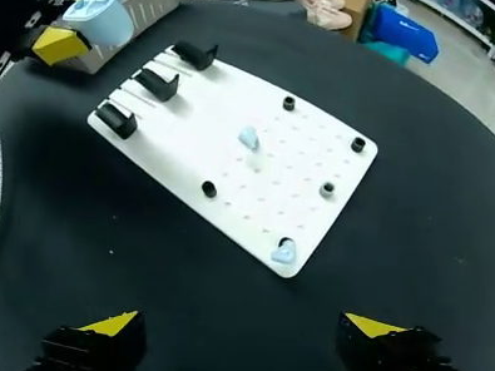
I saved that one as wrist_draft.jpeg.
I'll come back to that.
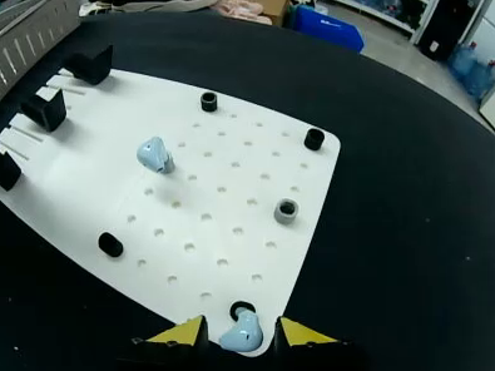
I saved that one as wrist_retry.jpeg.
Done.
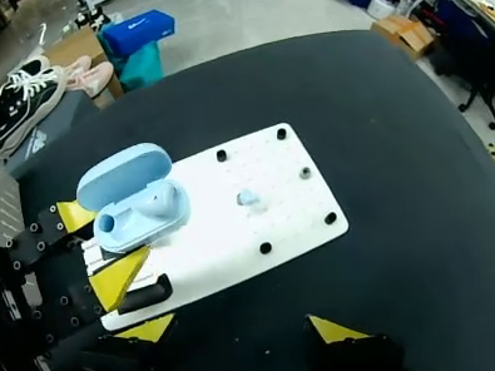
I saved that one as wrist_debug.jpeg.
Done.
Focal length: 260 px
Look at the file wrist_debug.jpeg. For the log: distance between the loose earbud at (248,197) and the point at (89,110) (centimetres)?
59.4 centimeters
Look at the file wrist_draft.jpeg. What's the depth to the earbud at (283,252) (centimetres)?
17.2 centimeters
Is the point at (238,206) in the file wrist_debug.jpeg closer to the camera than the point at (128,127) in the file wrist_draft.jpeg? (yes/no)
no
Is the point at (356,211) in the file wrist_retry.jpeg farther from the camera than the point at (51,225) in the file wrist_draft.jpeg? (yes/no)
no
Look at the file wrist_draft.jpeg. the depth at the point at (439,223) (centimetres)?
21.4 centimeters
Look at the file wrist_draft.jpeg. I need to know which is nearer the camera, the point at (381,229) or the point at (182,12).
the point at (381,229)
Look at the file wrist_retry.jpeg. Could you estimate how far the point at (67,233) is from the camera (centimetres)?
13.7 centimeters
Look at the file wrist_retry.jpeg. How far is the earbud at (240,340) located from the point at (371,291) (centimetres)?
9.5 centimeters
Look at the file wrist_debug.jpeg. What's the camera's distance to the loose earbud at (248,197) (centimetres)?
26.1 centimeters
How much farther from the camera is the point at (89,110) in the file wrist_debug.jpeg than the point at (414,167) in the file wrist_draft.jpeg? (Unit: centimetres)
36.7 centimeters
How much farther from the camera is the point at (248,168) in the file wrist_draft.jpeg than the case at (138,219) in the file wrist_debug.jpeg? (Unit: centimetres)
12.4 centimeters
